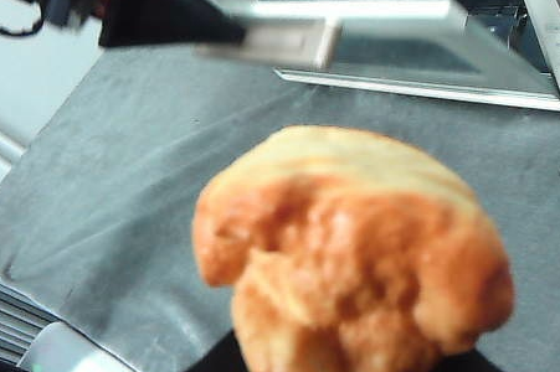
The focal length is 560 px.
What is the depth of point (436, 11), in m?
0.333
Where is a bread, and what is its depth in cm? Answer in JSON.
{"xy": [363, 258], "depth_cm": 7.3}
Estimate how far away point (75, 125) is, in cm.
81.0
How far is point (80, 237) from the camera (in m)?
0.641
